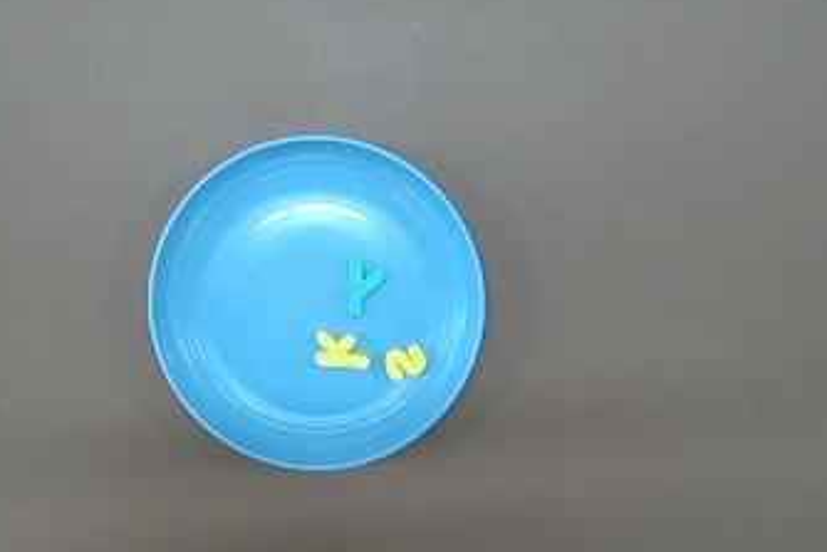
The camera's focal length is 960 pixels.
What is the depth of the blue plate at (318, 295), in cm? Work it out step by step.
Physical size ≈ 19.6 cm
Edge pixels: (149, 303), (484, 303)
Apparent size = 484 - 149 = 335 px
Depth = focal length · physical size / apparent size = 960 · 19.6 / 335 = 56.2 cm
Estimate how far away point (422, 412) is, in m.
0.578
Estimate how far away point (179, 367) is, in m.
0.572
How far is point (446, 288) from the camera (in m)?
0.574
